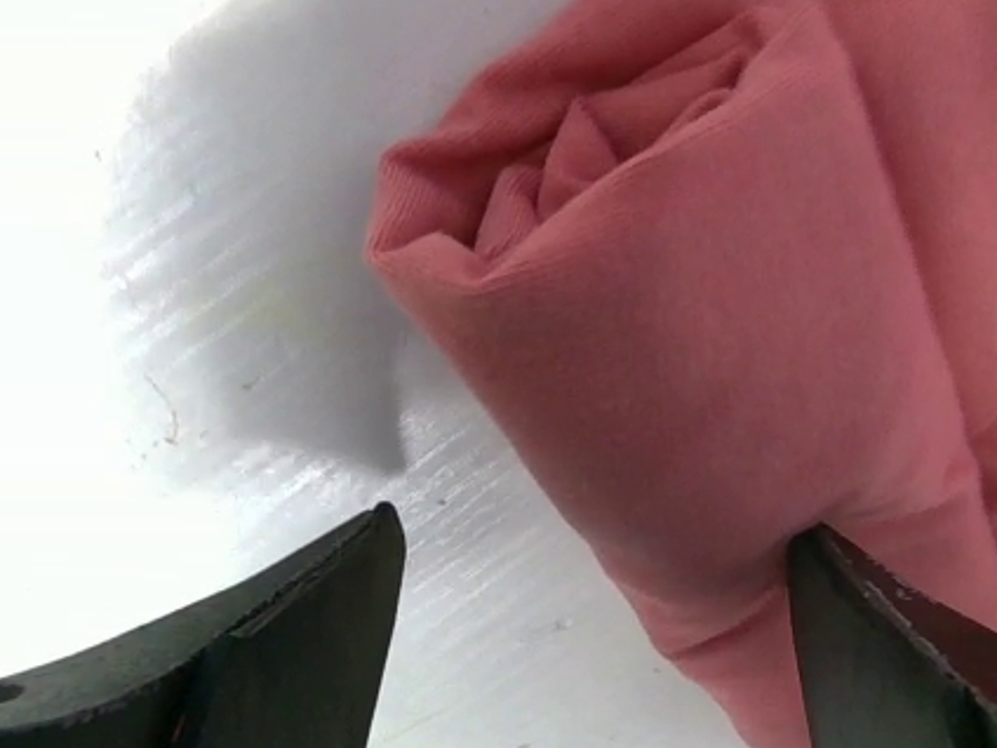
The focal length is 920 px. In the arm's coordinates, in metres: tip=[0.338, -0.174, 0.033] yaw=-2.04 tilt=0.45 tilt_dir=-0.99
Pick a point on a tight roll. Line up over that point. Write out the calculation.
Tight roll: pixel (659, 283)
Where the gripper would land: (592, 536)
Gap right in the image ≈ 0.008 m
Gap up in the image ≈ 0.046 m
Image right, in the arm's axes = (cos(yaw), sin(yaw)) = (cos(-2.04), sin(-2.04)) = (-0.452, -0.892)
Image up, in the arm's axes = (-sin(yaw), cos(yaw)) = (0.892, -0.452)
Move = gap right × image right + gap up × image up = 0.008 × (-0.452, -0.892) + 0.046 × (0.892, -0.452) = (0.037, -0.028) m
Target = tip + move = (0.338, -0.174) + (0.037, -0.028) = (0.375, -0.202) m
Length of the move = √(0.037² + (-0.028)²) = 0.046 m
Already lined up (within 0.02 m)? 0.046 ≥ 0.02, so no
